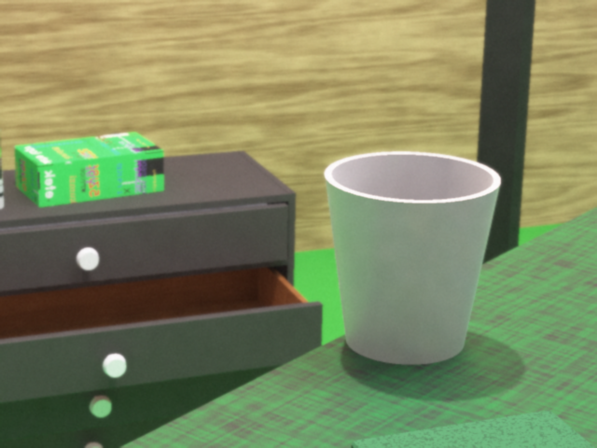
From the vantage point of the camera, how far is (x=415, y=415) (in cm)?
65.7

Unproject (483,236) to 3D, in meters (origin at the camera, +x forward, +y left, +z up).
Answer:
(0.701, -0.089, -0.006)

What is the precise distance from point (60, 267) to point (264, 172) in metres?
0.344

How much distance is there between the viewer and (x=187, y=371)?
182.8cm

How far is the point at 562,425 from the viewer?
584 millimetres

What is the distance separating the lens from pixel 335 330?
2.721 metres

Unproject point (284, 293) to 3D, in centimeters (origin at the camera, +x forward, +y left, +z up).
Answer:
(197.5, 2.0, -9.4)

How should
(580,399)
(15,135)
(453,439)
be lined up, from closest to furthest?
1. (453,439)
2. (580,399)
3. (15,135)

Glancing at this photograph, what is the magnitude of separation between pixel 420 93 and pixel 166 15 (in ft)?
1.938

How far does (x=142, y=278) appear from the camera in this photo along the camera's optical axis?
192.6 centimetres

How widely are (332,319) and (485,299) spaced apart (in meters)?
1.983

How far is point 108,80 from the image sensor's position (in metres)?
2.866

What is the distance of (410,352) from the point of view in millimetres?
707

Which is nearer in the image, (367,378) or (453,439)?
(453,439)

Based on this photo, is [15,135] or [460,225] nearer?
[460,225]

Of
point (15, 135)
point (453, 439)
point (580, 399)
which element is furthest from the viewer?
point (15, 135)

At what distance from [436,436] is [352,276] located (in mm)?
147

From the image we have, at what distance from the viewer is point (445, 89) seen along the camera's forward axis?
313.8 centimetres

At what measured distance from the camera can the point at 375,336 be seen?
2.325ft

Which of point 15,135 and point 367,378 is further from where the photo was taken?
point 15,135

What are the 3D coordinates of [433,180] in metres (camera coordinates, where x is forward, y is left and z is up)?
(0.748, -0.069, 0.022)

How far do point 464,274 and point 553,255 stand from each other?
18.1cm

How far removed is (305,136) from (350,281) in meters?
2.356
